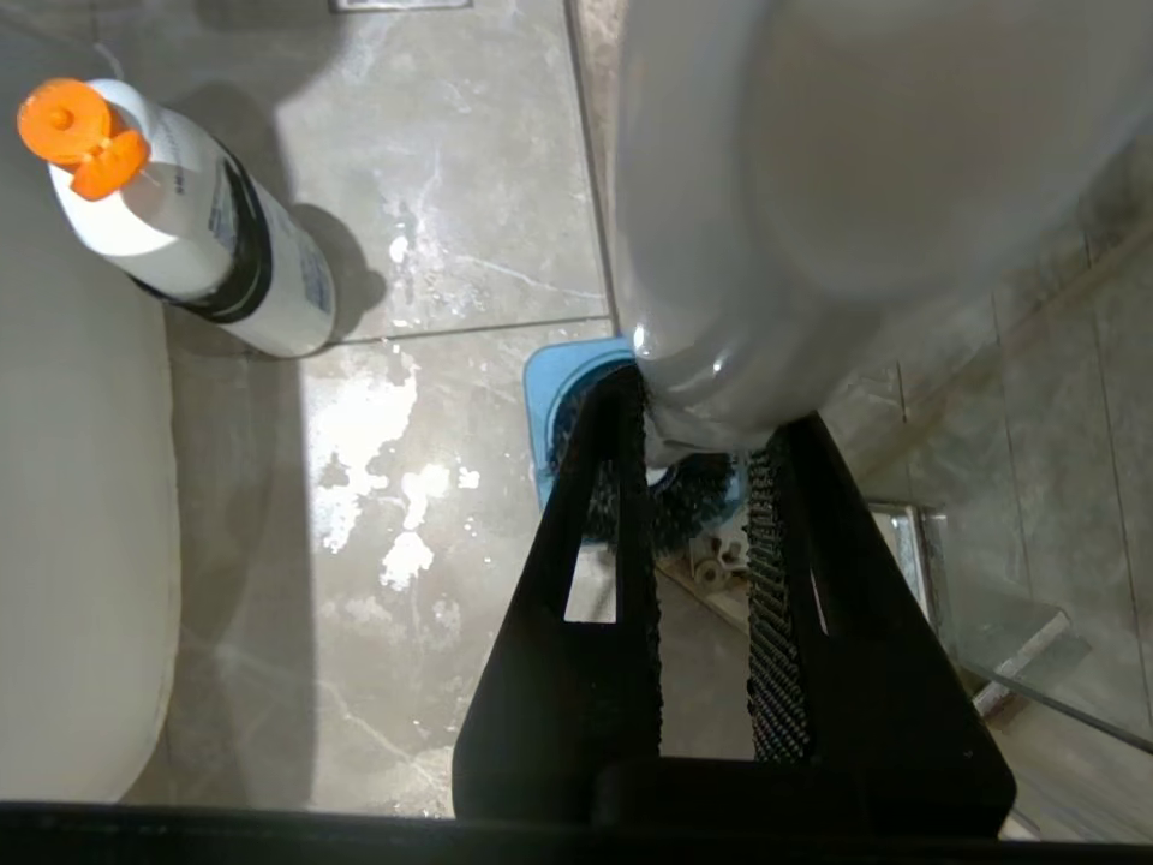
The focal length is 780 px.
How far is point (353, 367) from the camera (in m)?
0.538
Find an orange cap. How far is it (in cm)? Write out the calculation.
Location: (67, 123)
Edges: (54, 164), (110, 106)
Apparent span = sqrt((110 - 54)**2 + (164 - 106)**2) = 81 px
Physical span ~ 2.9 cm
Distance = focal length * physical span / apparent span = 780 * 2.9 / 81 = 27.9 cm
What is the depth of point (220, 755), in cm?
51.8
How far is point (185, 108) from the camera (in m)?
0.531
